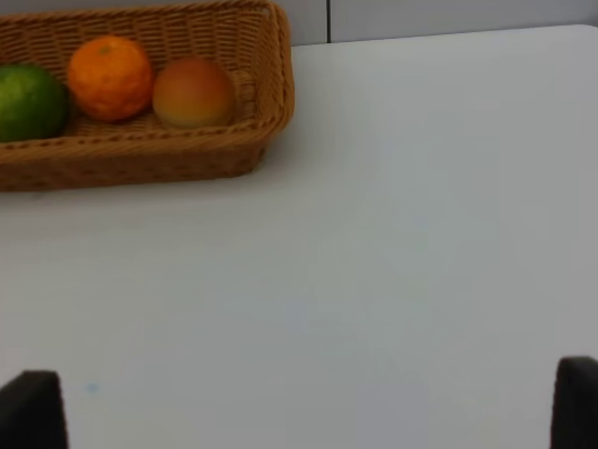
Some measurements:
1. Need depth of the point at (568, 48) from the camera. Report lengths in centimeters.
Estimated at 65.4 centimeters.
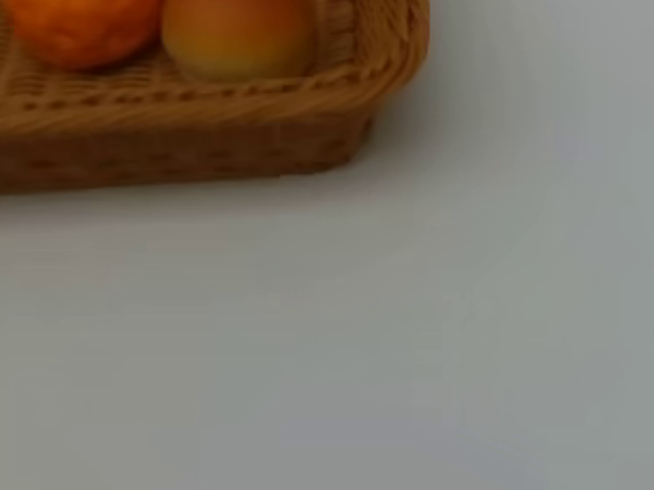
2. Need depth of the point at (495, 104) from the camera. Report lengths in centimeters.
Estimated at 57.8 centimeters.
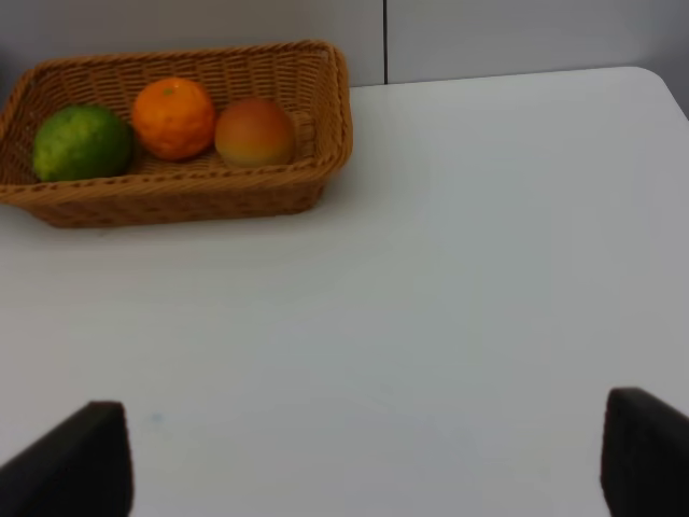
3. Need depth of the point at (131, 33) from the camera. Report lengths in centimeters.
Estimated at 62.7 centimeters.
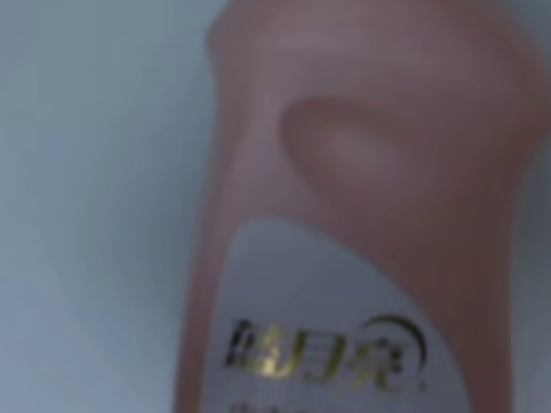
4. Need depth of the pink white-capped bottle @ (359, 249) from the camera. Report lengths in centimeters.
Estimated at 13.1 centimeters.
